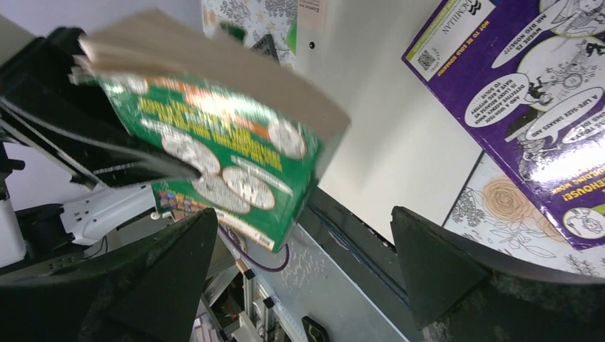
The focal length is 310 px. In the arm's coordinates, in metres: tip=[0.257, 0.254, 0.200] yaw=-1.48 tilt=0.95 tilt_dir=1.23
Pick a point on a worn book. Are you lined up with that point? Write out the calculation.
Worn book: pixel (505, 57)
Going straight down, the gripper lands at: (474, 129)
Gap right in the image ~ 0.008 m
Gap up in the image ~ 0.055 m
Image right, in the arm's axes = (cos(yaw), sin(yaw)) = (cos(-1.48), sin(-1.48)) = (0.091, -0.996)
Image up, in the arm's axes = (-sin(yaw), cos(yaw)) = (0.996, 0.091)
Move = gap right * image right + gap up * image up = 0.008 * (0.091, -0.996) + 0.055 * (0.996, 0.091) = (0.056, -0.003) m
Goal = tip + move = (0.257, 0.254) + (0.056, -0.003) = (0.313, 0.251) m
Distance to move = sqrt(0.056**2 + (-0.003)**2) = 0.056 m
Lined up (within 0.02 m)? 0.056 >= 0.02, so no
